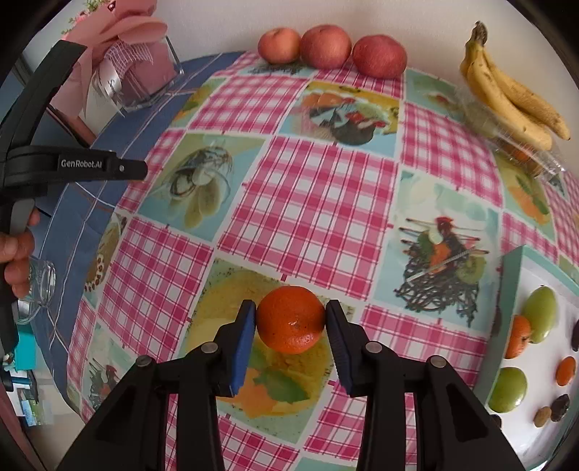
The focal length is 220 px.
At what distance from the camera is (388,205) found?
0.534 ft

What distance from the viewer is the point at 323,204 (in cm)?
17.1

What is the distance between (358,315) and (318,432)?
9.3cm

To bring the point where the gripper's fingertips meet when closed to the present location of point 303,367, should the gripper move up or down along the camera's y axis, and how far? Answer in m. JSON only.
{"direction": "down", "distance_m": 0.045}

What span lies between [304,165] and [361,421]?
0.692 ft

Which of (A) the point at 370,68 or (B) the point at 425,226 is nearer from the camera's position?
(B) the point at 425,226

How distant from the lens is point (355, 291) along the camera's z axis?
148 millimetres

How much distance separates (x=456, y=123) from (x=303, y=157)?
0.210 meters

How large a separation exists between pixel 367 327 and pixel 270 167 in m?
0.153

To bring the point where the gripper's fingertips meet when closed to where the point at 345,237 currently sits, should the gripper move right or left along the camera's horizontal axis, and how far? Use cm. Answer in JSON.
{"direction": "right", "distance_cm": 4.1}

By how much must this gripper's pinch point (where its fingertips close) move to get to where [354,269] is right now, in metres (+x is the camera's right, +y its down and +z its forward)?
(0.046, -0.022, 0.024)

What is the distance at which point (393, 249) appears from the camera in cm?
15.3

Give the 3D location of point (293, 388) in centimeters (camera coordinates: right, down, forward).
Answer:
(0.4, 9.7, 13.3)

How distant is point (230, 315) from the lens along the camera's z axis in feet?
0.509

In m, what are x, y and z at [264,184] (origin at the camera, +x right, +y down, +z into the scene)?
(-0.021, -0.056, 0.185)

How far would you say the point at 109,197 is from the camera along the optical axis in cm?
22.3

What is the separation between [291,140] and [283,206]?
0.072 meters

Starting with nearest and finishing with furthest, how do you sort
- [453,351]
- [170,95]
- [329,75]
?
[453,351] → [329,75] → [170,95]

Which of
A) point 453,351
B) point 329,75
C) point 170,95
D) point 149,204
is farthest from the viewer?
point 170,95

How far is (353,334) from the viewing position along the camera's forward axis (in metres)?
0.083

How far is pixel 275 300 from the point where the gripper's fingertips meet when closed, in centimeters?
2.1

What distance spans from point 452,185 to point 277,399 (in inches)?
8.99

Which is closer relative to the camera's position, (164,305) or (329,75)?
(164,305)

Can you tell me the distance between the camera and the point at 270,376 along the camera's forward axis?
13.7 centimetres

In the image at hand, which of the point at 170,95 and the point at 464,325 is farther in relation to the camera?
the point at 170,95

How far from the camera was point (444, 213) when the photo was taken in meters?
0.153

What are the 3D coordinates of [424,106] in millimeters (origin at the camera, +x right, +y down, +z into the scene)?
(170, -179, 197)
